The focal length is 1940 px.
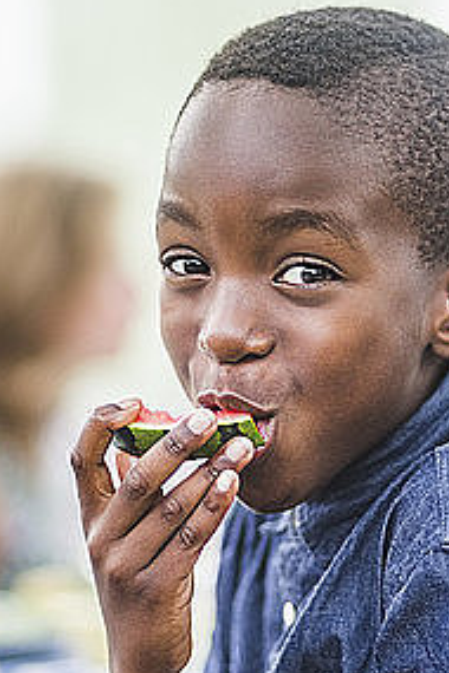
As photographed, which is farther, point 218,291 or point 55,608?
point 55,608

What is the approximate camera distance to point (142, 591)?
4.99ft

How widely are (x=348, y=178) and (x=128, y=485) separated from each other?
29 cm

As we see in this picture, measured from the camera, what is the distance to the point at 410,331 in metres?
1.56

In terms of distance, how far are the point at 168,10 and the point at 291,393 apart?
742 cm

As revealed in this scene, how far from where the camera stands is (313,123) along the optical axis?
1.52 m

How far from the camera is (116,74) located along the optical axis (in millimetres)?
8822

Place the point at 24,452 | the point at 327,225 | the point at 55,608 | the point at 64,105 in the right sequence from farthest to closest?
the point at 64,105 > the point at 24,452 > the point at 55,608 > the point at 327,225

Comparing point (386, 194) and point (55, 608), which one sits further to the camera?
point (55, 608)

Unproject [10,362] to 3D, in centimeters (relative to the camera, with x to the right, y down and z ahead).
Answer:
(-47, 6, 427)

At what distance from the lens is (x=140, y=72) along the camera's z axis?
28.9 feet

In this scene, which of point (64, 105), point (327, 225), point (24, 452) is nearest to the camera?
point (327, 225)

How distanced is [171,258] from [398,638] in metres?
0.36

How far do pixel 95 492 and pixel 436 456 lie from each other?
277 millimetres

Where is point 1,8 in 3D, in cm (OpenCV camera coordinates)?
(-104, -154, 918)

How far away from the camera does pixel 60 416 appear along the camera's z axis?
14.4 feet

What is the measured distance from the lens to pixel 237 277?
153cm

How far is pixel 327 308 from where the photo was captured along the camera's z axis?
59.5 inches

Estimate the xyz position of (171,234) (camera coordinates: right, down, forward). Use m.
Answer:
(-0.04, -0.08, 1.59)

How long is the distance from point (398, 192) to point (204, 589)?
5.32ft

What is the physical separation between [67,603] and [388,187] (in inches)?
79.7

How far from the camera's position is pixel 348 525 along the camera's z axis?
165 centimetres
